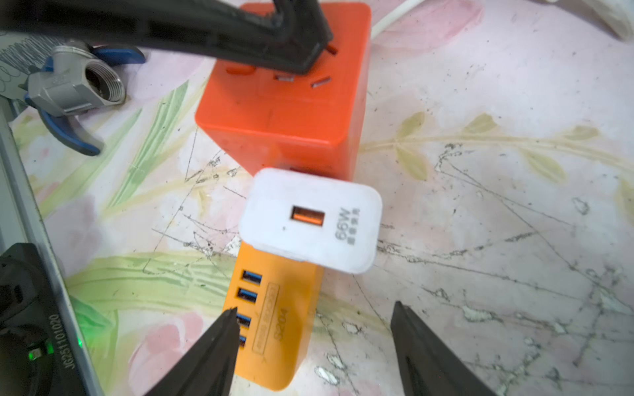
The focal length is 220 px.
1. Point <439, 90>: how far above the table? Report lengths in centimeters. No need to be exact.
0
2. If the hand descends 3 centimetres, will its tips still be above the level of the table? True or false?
True.
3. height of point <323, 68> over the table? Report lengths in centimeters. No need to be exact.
9
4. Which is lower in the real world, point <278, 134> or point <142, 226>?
point <142, 226>
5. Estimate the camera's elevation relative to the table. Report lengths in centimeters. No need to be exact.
16
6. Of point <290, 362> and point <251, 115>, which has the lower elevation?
point <290, 362>
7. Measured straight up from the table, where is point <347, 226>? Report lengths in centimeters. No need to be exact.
8
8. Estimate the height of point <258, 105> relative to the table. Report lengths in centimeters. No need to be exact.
9
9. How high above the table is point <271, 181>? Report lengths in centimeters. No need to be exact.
8
